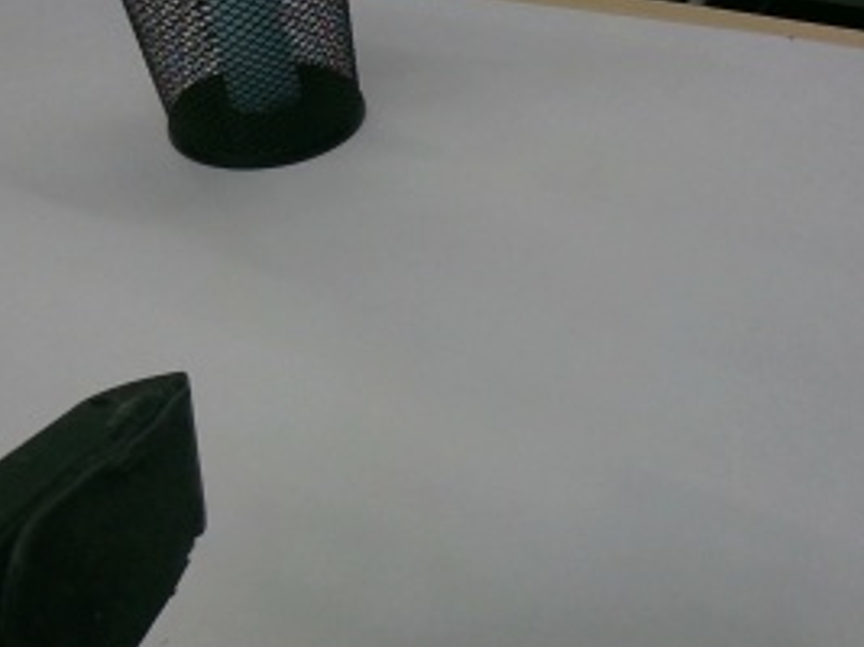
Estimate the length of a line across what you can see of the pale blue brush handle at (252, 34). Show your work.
True span ≈ 2.2 cm
Edge pixels: (218, 42), (281, 28)
Span in pixels = √((281 - 218)² + (42 - 28)²) = 65 px
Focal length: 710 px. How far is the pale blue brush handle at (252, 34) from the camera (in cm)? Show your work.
Depth = focal length × true span / span in pixels = 710 × 2.2 / 65 = 24.0 cm
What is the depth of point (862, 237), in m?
0.242
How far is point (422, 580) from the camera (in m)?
0.157
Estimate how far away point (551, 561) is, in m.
0.160
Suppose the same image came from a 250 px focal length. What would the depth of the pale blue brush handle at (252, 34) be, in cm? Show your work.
Depth = focal length × true span / span in pixels = 250 × 2.2 / 65 = 8.5 cm
